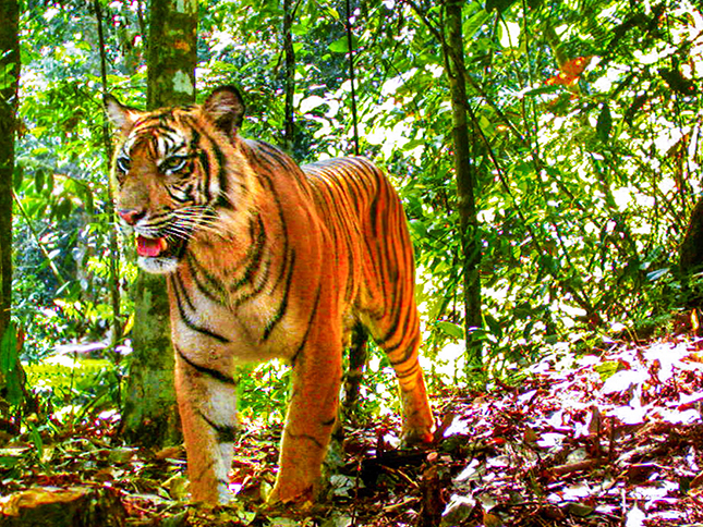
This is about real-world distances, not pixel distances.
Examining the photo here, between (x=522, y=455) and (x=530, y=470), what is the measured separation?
286 mm

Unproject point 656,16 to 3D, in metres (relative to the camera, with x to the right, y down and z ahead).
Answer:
(1.19, -0.96, 3.94)

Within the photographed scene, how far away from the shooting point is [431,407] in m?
5.06

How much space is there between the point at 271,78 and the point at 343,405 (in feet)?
6.78

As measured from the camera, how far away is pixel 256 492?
13.1 feet

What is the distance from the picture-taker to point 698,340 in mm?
4499

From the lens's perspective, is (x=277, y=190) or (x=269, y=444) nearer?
(x=277, y=190)

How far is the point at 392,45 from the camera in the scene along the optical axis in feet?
18.2

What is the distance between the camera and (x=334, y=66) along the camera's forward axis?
1236 centimetres

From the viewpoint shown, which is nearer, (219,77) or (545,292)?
(545,292)

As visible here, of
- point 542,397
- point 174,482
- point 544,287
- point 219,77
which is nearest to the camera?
point 174,482

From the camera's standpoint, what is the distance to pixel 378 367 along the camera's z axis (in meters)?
5.71

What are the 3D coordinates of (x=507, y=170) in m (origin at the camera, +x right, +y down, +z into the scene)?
(0.91, -0.55, 5.91)

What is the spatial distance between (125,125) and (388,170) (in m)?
4.35

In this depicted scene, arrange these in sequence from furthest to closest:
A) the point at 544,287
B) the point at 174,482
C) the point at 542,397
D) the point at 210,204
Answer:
the point at 544,287, the point at 542,397, the point at 210,204, the point at 174,482

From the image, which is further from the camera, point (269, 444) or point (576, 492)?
point (269, 444)

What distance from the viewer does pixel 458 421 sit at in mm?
4570

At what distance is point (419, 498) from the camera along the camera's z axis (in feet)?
10.8

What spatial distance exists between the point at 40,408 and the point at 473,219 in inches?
101

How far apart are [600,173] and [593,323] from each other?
77 cm

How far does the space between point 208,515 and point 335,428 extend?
117 cm

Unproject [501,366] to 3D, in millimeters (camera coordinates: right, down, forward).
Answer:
(828, 568, 5617)

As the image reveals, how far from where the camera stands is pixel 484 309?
661 cm
